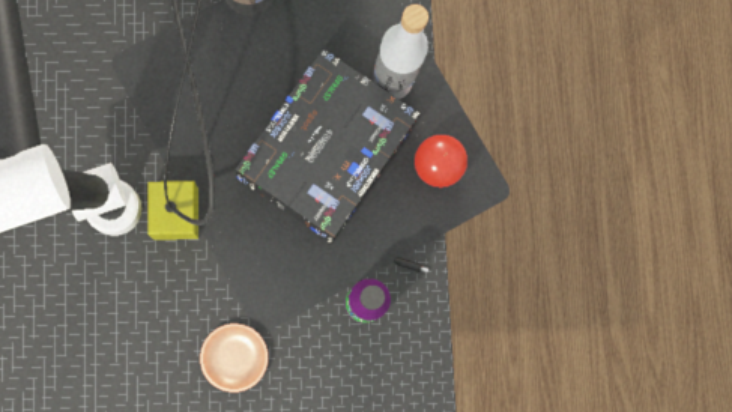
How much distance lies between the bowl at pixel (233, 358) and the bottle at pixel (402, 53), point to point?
46.7 centimeters
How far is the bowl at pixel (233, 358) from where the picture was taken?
114.4 centimeters
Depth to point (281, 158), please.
114.1 centimeters
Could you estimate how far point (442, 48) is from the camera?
198.4 centimeters
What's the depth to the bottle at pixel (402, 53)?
107.6 centimeters
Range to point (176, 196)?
112.4 centimeters
